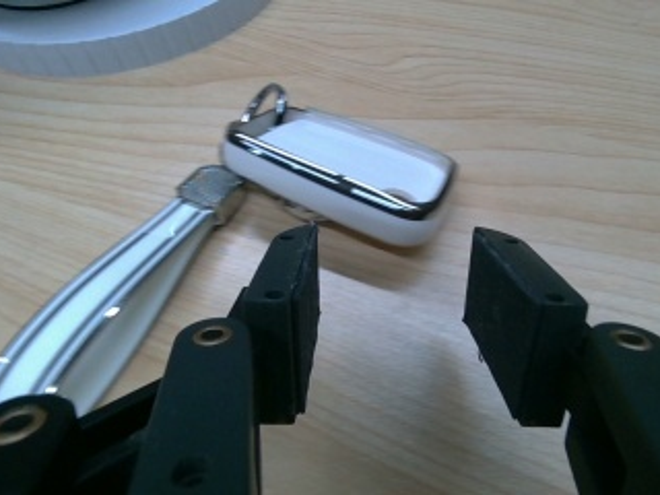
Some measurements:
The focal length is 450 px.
Taking the white car key fob located at (339, 176) as the reference, the surface at (642, 29) is farther away by 6.7 cm.
Taking the surface at (504, 227) as the reference, the surface at (3, 149) is farther away by 3.2 cm.
Taking the surface at (34, 320) as the reference, the surface at (498, 166) is farther away by 4.0 cm.
